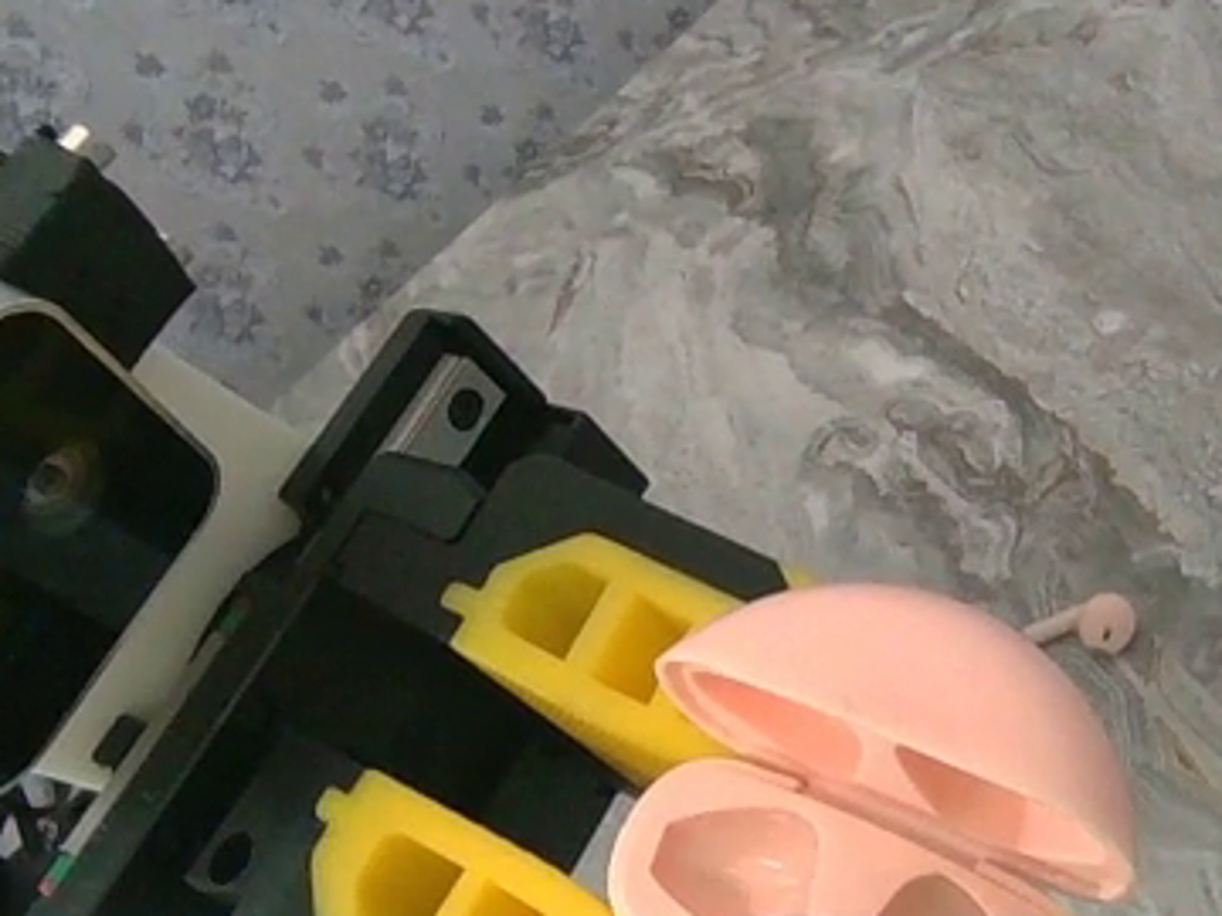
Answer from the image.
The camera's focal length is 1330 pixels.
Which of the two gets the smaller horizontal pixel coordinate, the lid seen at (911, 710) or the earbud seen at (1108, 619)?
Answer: the lid
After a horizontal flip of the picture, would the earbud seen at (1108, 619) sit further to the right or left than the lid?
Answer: left
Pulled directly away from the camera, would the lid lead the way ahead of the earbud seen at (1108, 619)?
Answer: no
